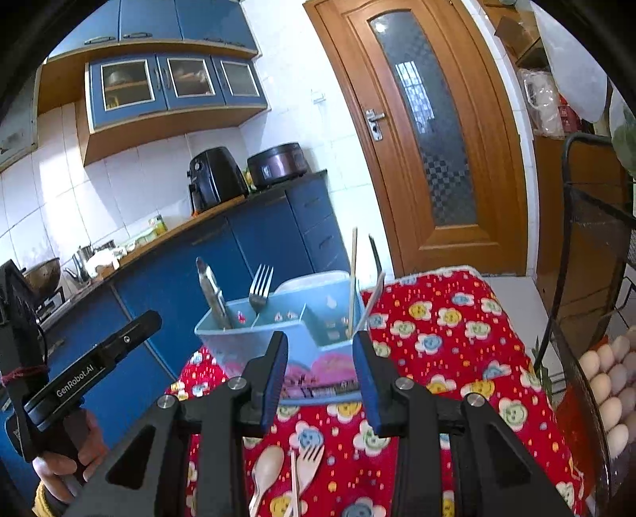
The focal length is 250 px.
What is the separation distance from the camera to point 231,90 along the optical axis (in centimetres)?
100.1

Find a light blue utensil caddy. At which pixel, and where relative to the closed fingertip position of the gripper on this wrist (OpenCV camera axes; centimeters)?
[254, 338], offset (-6.3, 2.4, 9.7)

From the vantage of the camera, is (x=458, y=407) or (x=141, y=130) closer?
(x=458, y=407)

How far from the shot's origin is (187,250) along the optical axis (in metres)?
0.68

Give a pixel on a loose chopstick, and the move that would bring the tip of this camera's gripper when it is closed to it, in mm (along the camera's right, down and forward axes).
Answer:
(294, 485), offset (-25, 167, 42)

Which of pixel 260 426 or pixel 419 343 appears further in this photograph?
pixel 419 343

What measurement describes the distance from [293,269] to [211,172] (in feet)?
1.93

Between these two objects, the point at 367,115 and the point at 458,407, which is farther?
the point at 367,115

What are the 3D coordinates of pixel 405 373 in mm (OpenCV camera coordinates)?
(110, 123, 279)

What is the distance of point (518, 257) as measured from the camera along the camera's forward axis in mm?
1045

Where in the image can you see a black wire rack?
(588, 239)

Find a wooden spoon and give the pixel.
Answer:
[266,471]

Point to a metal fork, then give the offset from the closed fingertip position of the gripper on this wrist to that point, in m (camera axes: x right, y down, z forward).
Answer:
(260, 286), offset (-0.069, -0.024, 0.153)

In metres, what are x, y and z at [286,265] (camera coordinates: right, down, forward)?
(-0.147, -0.049, 1.087)

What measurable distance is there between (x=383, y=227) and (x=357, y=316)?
123.6 cm

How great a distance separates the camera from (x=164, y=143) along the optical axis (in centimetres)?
98.9

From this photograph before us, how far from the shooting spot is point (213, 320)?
0.29 metres

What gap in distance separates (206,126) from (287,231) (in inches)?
34.37

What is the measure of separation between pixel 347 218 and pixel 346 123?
1.918 feet

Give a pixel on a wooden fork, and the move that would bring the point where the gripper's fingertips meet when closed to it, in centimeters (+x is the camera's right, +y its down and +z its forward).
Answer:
(310, 463), offset (-0.9, 15.2, 6.3)

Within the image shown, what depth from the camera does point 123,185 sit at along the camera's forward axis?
2.725ft

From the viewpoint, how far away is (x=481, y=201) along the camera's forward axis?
3.394 feet

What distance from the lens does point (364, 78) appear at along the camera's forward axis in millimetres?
960
